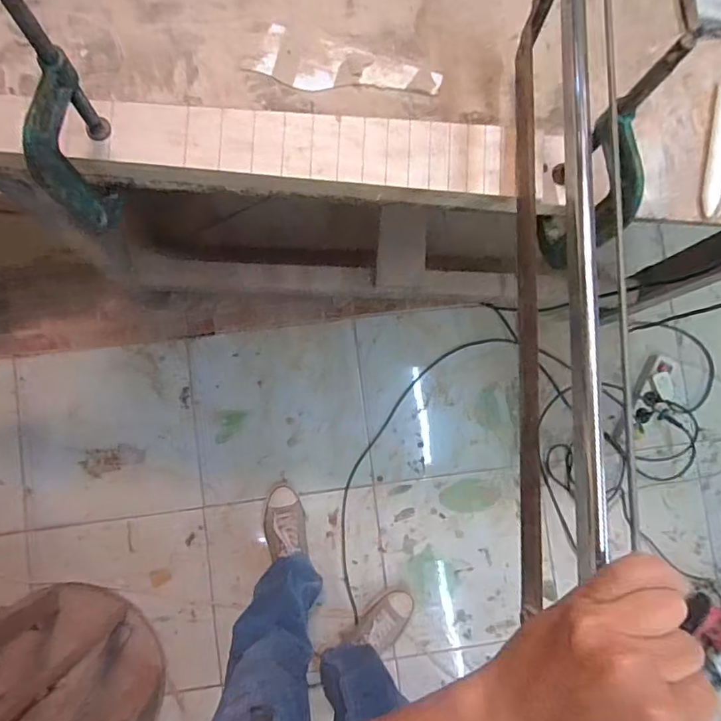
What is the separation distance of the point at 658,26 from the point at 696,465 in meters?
1.02

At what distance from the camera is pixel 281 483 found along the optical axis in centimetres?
116.3

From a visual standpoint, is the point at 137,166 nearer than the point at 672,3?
Yes

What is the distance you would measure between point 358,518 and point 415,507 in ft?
0.45

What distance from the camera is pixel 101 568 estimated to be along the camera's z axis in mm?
1117

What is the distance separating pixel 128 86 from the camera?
52.7 cm

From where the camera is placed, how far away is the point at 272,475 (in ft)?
3.84

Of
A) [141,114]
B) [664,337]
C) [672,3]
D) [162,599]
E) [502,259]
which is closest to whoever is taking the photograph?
[141,114]

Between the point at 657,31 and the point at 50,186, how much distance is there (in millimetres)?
642

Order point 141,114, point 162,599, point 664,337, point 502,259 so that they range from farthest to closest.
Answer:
point 664,337
point 162,599
point 502,259
point 141,114

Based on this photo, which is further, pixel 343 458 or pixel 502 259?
pixel 343 458

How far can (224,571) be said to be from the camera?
1.14 m

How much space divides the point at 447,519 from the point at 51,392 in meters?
0.96

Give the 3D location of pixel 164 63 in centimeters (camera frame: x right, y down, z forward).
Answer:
(-20.2, -30.3, 53.4)

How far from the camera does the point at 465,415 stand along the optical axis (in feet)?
4.03

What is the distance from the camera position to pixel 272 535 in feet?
3.63

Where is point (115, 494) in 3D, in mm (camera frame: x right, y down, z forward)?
(-566, 313, 1141)

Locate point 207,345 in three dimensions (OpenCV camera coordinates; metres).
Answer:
(-0.367, -0.031, 1.208)

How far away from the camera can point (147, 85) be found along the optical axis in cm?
52.9

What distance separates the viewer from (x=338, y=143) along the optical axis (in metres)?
0.51

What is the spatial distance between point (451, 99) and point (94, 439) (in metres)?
1.04

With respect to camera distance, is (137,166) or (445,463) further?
(445,463)

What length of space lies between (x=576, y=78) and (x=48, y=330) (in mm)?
1219
